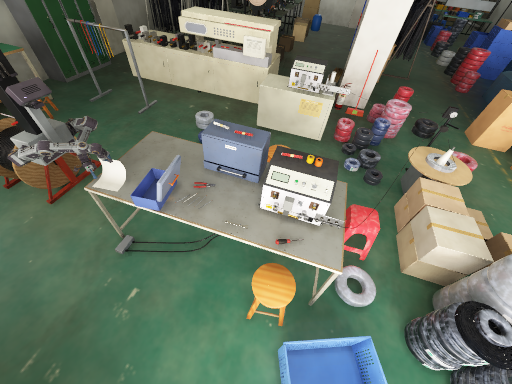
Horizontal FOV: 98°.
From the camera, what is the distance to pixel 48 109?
3.738m

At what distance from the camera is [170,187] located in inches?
63.78

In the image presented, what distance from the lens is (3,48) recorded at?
3.303 meters

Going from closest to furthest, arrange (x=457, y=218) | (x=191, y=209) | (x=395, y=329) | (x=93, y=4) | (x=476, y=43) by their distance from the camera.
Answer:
1. (x=191, y=209)
2. (x=395, y=329)
3. (x=457, y=218)
4. (x=93, y=4)
5. (x=476, y=43)

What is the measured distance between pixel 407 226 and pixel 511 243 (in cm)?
80.2

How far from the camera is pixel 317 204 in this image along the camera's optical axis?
4.777ft

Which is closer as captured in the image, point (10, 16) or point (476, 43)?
point (10, 16)

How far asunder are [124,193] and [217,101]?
3.217m

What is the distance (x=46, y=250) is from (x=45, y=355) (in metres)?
0.939

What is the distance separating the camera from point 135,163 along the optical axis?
6.346ft

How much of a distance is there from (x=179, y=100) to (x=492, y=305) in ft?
15.972

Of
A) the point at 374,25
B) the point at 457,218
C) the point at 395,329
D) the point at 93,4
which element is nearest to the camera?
the point at 395,329

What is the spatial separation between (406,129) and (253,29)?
128.00 inches

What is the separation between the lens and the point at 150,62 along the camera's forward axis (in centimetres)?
437.3

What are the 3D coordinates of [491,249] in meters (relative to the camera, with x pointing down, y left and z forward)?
(0.557, -2.281, 2.158)

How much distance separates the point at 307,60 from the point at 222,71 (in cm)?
164.0

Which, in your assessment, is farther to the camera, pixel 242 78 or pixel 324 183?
pixel 242 78

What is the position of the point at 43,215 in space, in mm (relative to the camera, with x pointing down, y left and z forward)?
(251, 2266, 2375)

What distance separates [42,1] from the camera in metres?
3.717

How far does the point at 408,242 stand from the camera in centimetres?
225.6

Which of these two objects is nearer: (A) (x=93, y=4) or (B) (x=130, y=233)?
(B) (x=130, y=233)

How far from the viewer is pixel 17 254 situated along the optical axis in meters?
2.077

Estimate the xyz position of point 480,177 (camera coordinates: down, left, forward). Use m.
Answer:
(-0.220, -3.400, 3.373)
